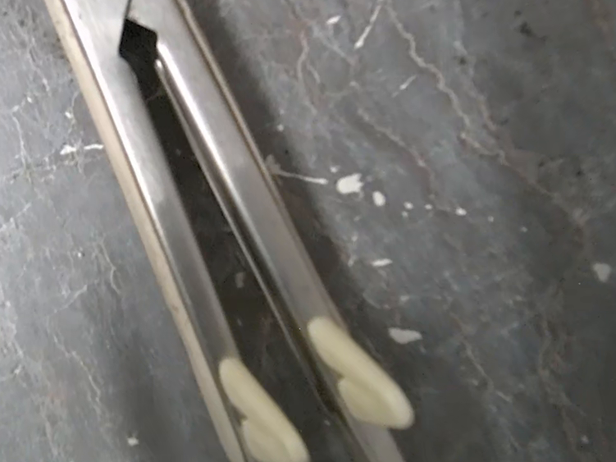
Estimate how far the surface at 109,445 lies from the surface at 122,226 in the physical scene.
I get 5.4 cm.

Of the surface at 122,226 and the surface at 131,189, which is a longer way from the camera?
The surface at 122,226, it's more distant.

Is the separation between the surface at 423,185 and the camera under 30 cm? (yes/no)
Yes

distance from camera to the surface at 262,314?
14.1 cm.

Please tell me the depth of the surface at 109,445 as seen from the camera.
Depth: 13.9 cm.

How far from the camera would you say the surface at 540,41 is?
About 14.3 cm.

